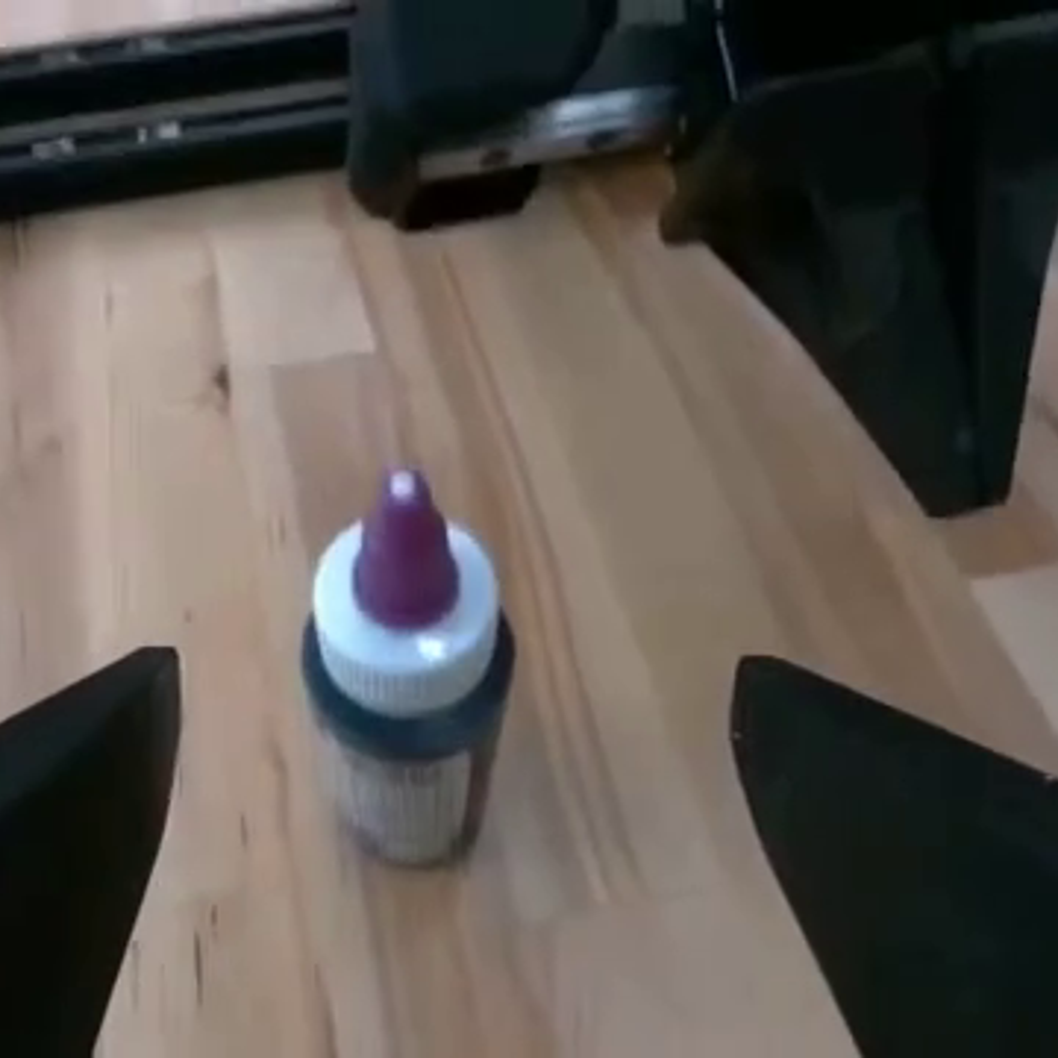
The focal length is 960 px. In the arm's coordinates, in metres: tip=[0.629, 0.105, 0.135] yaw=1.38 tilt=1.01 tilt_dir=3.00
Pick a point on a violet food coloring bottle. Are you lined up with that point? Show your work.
Violet food coloring bottle: pixel (404, 706)
Where the gripper would land if lowered vertically: (486, 956)
Error right in the image ≈ -0.011 m
Error up in the image ≈ 0.014 m
Image right, in the arm's axes = (cos(yaw), sin(yaw)) = (cos(1.38), sin(1.38)) = (0.190, 0.982)
Image up, in the arm's axes = (-sin(yaw), cos(yaw)) = (-0.982, 0.190)
Move = error right × image right + error up × image up = -0.011 × (0.190, 0.982) + 0.014 × (-0.982, 0.190) = (-0.016, -0.008) m
Goal = tip + move = (0.629, 0.105) + (-0.016, -0.008) = (0.613, 0.097) m
Distance to move = √((-0.016)² + (-0.008)²) = 0.018 m
Lined up (within 0.02 m)? 0.018 < 0.02, so yes
